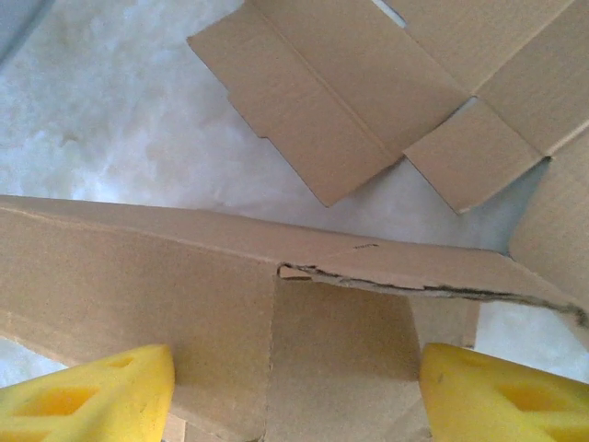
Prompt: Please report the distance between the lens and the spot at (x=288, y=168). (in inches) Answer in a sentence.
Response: The spot at (x=288, y=168) lies at roughly 9.5 inches from the camera.

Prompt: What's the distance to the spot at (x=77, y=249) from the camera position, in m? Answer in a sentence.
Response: The camera is separated from the spot at (x=77, y=249) by 0.117 metres.

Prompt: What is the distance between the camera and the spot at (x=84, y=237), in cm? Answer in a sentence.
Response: Along the camera's viewing axis, the spot at (x=84, y=237) is 11.5 centimetres out.

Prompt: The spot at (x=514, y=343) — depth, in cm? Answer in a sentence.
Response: The spot at (x=514, y=343) has a depth from the camera of 19.2 centimetres.

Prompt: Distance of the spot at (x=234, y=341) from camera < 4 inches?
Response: Yes

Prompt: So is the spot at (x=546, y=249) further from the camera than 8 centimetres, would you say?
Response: Yes

